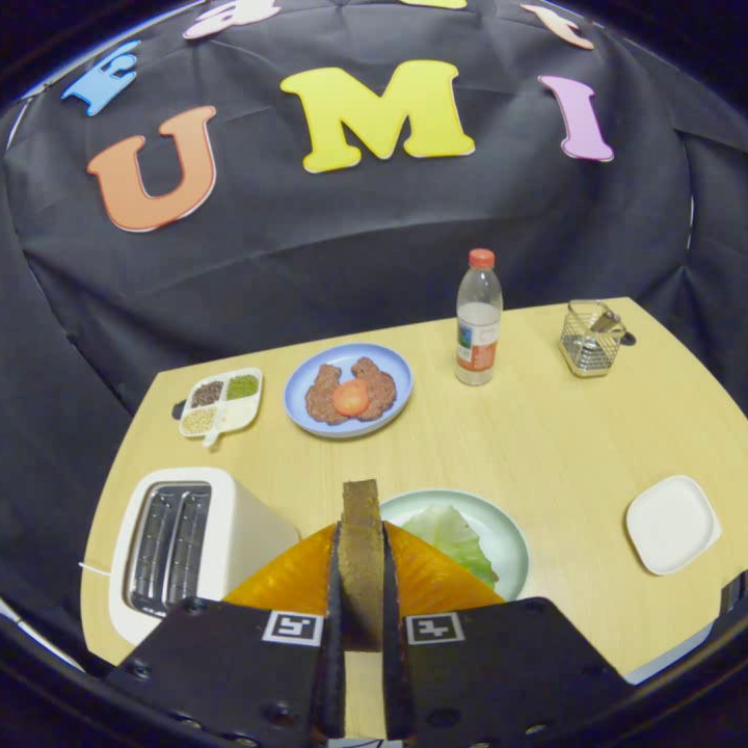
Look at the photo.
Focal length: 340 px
Question: How far apart, point to point, are the bottle @ <481, 292> and the light green plate @ <490, 523>?
Answer: 32.0 cm

Question: How much is the width of the blue plate @ <352, 351>?
Answer: 21.3 cm

Question: depth check: the blue plate @ <352, 351> vs the bottle, which is farther
Answer: the blue plate

Question: Find the distance between the light green plate @ <490, 523> and the camera.
Answer: 31.8 cm

